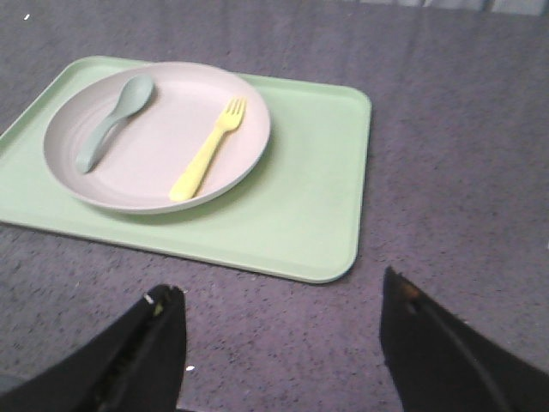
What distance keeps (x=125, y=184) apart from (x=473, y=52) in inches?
18.51

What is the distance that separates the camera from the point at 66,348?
31.4cm

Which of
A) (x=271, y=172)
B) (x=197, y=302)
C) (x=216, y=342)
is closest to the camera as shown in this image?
(x=216, y=342)

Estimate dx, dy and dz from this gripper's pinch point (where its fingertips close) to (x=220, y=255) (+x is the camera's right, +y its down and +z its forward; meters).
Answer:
(-0.047, 0.019, 0.244)

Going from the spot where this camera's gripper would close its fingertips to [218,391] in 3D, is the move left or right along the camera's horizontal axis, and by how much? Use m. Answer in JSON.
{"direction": "left", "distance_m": 0.040}

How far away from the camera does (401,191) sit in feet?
1.341

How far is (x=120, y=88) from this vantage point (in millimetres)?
487

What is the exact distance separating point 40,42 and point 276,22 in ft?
1.085

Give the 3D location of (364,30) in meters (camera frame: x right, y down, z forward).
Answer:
(0.132, -0.235, 0.604)

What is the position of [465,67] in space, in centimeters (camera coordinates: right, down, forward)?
(24.6, -16.3, 54.1)

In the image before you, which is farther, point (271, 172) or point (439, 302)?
point (271, 172)

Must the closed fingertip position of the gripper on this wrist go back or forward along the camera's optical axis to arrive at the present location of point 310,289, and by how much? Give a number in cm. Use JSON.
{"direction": "forward", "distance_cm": 22.6}

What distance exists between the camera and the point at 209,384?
297 mm

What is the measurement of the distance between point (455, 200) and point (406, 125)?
0.363 feet

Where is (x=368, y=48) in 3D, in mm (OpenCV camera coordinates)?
(130, -199, 574)

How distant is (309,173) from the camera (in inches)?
16.61

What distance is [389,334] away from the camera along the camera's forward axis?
10.8 cm

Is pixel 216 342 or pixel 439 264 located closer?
pixel 216 342

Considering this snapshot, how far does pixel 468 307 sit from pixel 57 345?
31.3 centimetres

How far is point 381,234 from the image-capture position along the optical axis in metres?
0.376

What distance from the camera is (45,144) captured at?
0.412 meters

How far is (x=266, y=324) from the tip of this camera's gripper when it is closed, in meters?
0.218

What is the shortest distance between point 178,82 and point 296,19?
0.225 m

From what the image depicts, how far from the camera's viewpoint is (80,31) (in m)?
0.608

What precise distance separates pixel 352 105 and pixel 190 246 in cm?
25.5

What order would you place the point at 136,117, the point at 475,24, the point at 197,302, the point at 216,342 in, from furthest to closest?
the point at 475,24
the point at 136,117
the point at 197,302
the point at 216,342
